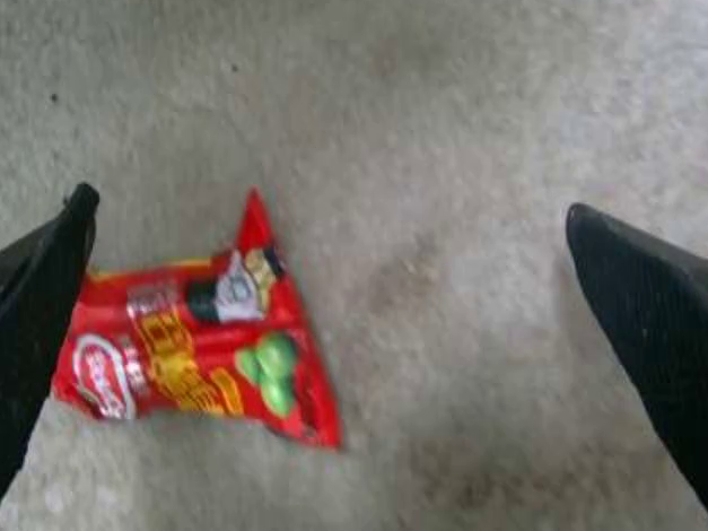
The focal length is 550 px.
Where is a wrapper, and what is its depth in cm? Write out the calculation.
Location: (199, 353)
Opposite edges: (72, 404), (306, 314)
Span in pixels = √((306 − 72)² + (404 − 314)²) = 251 px
Physical span ≈ 7.1 cm
Depth = focal length × physical span ÷ span in pixels = 550 × 7.1 ÷ 251 = 15.6 cm
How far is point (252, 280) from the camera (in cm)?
15.1
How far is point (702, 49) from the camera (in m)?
0.161
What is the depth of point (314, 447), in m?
0.155
